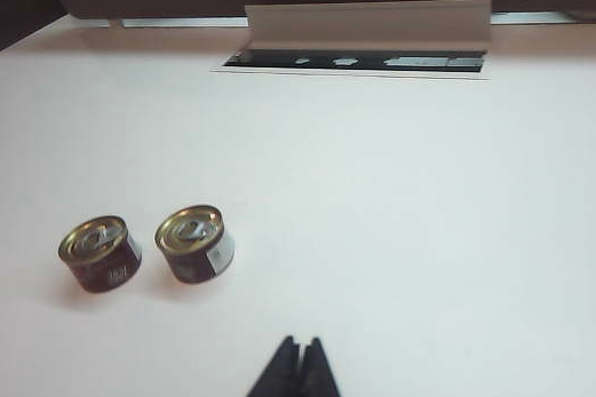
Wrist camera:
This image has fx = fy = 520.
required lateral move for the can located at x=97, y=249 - Left
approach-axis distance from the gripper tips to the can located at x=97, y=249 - 25 centimeters
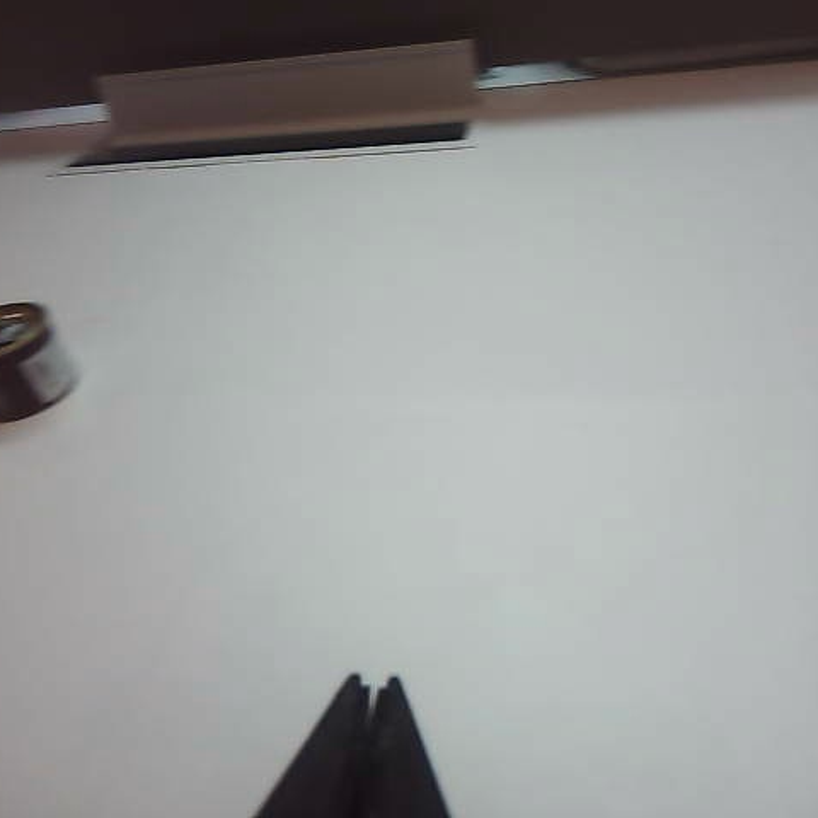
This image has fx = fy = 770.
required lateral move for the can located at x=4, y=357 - Left
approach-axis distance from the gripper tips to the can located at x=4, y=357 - 26 centimeters
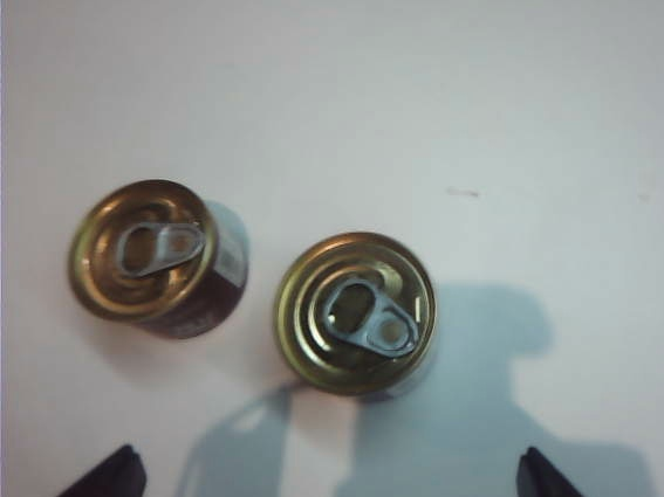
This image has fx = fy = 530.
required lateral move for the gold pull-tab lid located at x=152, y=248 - Left
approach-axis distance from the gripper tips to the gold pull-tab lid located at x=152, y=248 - 10 centimeters
